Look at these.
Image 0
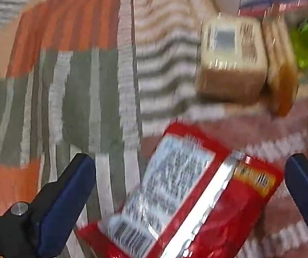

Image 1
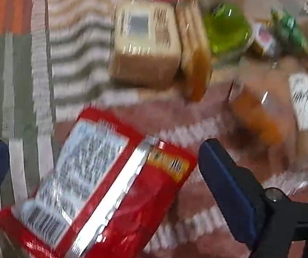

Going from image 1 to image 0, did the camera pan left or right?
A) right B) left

B

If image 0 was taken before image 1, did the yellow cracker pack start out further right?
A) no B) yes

B

